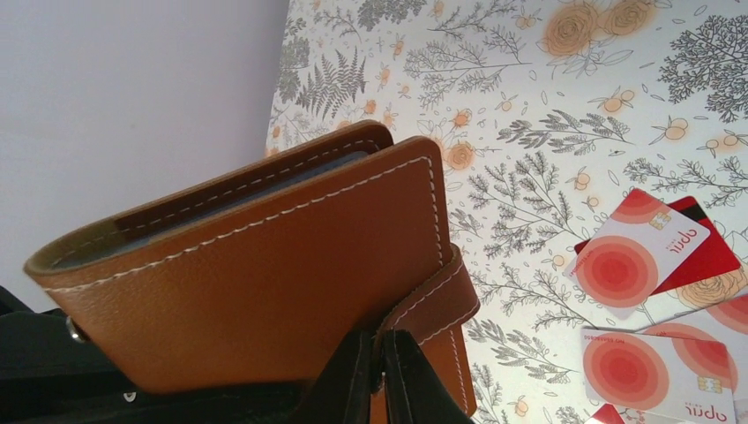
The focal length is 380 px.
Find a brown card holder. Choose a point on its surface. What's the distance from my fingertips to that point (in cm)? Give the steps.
Where the fingertips would meet: pixel (383, 350), depth ≈ 9.5 cm
Brown card holder: pixel (216, 284), depth ≈ 7.3 cm
Forward = object depth − fingertip depth = 7.3 − 9.5 = -2.2 cm
Right of the fingertips ≈ -3.3 cm
Down from the fingertips ≈ -2.0 cm
Distance = √(forward² + right² + down²) = √((-2.2)² + (-3.3)² + (-2.0)²) = 4.4 cm
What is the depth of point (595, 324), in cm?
29.6
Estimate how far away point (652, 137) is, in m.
0.275
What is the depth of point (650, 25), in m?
0.279
